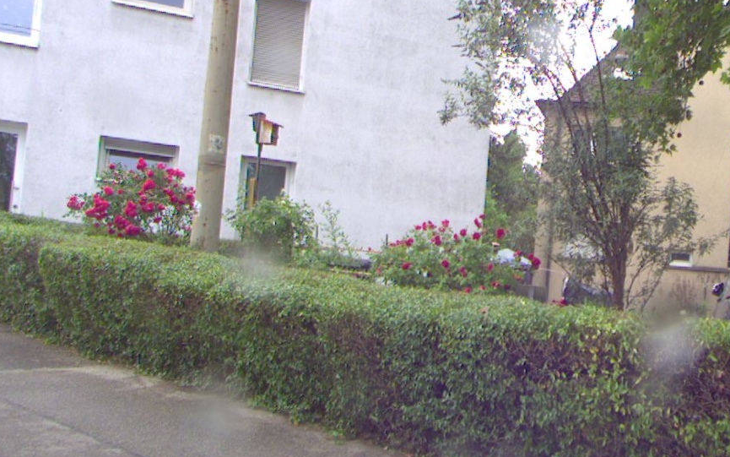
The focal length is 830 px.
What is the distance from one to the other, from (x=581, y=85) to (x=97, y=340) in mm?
5158

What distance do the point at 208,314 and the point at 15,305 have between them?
368cm

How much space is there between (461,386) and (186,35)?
10.7 meters

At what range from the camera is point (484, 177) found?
1544 centimetres

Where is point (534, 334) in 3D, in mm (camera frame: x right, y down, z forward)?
(966, 575, 4624)

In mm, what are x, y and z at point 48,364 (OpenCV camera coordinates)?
(-2758, 1179, 7988)

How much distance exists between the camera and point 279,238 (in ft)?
29.9

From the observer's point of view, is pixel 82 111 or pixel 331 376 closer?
pixel 331 376

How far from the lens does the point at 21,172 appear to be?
46.0 ft

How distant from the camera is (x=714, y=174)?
2493 centimetres

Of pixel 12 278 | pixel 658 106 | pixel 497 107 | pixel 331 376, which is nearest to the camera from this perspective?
pixel 331 376

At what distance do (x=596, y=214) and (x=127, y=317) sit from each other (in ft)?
13.8

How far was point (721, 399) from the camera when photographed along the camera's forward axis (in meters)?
3.98

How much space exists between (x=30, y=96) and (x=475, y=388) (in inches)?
429

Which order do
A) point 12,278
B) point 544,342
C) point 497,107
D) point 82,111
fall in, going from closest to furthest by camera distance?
point 544,342
point 497,107
point 12,278
point 82,111

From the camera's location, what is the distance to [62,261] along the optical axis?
837 cm

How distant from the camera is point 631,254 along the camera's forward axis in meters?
7.13

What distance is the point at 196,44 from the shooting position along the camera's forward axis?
47.3 ft

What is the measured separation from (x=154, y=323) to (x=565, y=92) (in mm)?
3962

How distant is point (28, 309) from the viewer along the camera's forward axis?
31.1 feet

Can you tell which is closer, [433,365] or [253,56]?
[433,365]

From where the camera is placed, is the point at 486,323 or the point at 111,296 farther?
the point at 111,296

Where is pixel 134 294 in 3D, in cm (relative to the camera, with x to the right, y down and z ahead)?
(-192, 55, 757)
